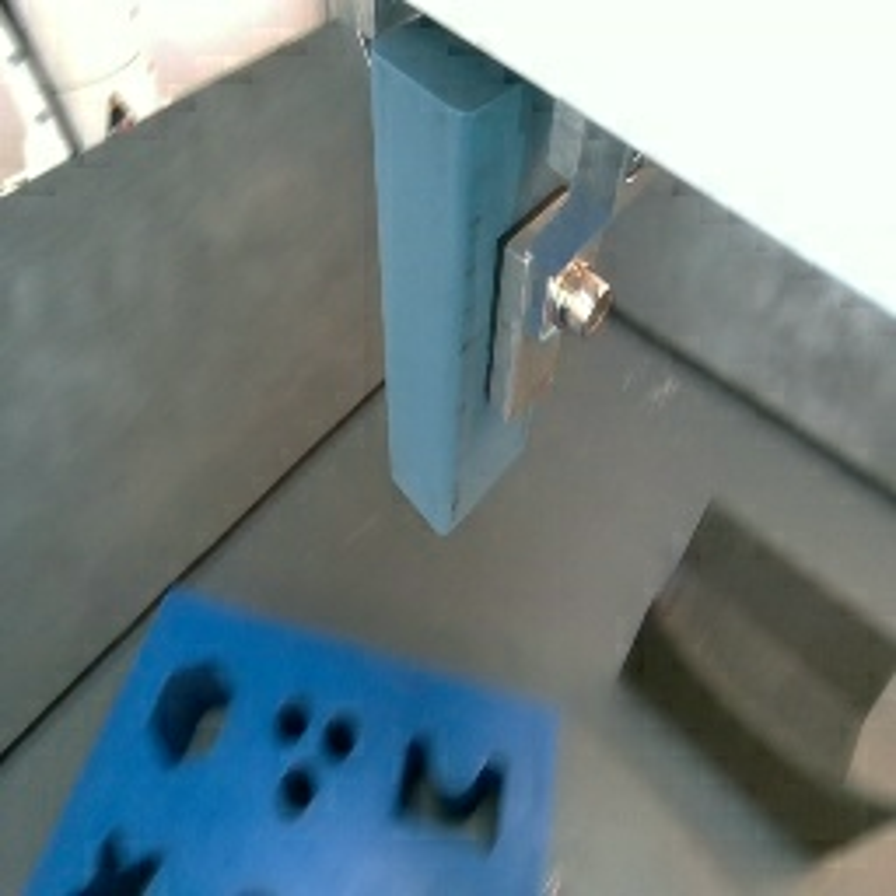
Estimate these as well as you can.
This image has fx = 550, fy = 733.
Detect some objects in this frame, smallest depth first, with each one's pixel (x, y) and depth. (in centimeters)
blue board with holes: [239, 754]; 27.5 cm
gray curved block: [750, 656]; 34.0 cm

